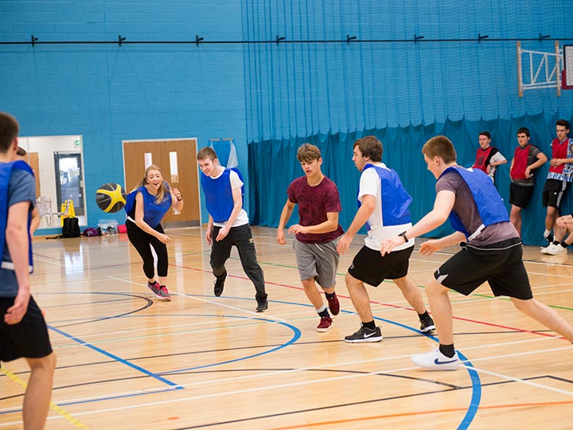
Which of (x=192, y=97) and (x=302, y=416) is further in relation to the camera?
(x=192, y=97)

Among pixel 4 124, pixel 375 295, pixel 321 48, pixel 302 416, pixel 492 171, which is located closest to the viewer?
pixel 4 124

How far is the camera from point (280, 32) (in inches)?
868

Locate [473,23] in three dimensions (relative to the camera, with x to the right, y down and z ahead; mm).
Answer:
(5139, -5271, 22168)

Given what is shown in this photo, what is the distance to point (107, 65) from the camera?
71.4 ft

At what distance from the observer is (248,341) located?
6720 millimetres

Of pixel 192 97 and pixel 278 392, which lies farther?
pixel 192 97

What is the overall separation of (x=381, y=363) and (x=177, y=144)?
58.3 ft

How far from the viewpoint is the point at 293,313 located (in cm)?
805

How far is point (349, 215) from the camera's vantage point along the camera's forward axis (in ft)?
58.0

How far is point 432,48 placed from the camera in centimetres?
2256

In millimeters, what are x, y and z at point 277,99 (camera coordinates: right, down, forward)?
(-245, -3108, 21677)

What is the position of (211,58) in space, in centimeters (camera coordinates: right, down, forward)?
(-212, -441, 2281)

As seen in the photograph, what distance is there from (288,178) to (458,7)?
21.4 ft

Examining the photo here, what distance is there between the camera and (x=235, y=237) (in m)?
8.44

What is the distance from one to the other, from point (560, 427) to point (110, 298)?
673cm

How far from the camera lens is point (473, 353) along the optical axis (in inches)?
229

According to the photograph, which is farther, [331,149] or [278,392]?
[331,149]

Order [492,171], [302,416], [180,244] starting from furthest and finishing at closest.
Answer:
[180,244] → [492,171] → [302,416]

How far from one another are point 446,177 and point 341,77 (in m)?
16.6

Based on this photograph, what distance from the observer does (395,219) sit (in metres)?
6.35

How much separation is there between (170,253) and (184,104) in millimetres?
8026

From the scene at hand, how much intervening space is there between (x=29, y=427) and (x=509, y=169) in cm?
1139
